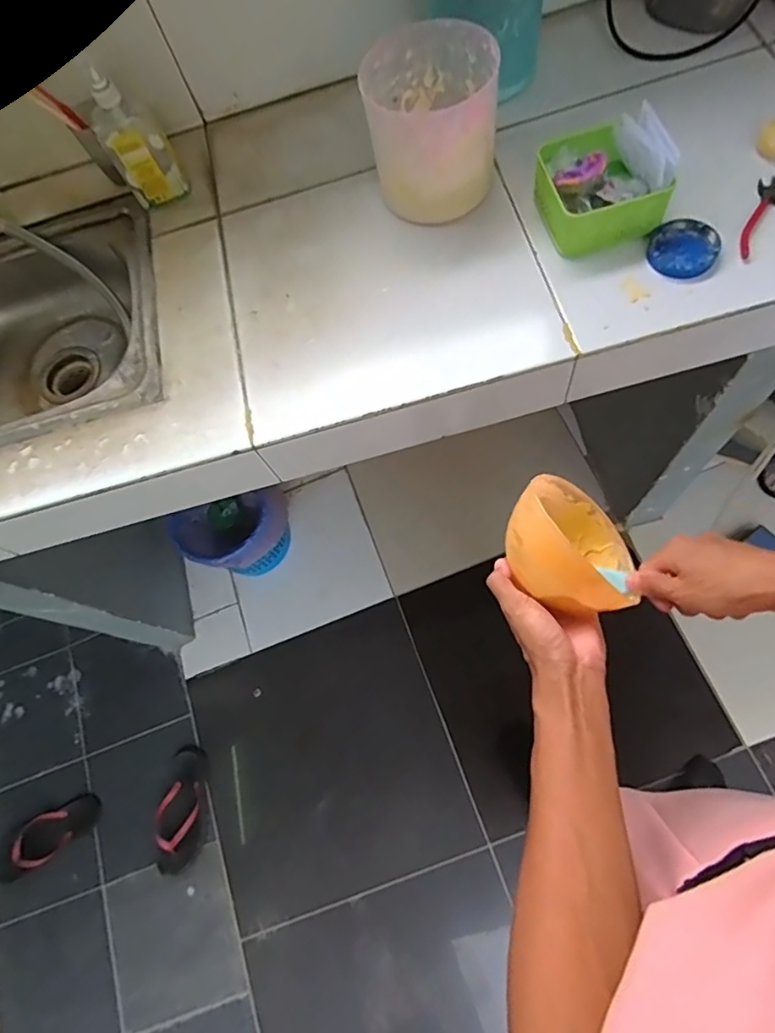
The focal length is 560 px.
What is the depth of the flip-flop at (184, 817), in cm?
135.1
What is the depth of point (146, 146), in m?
0.75
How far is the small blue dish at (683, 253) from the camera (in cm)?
67.6
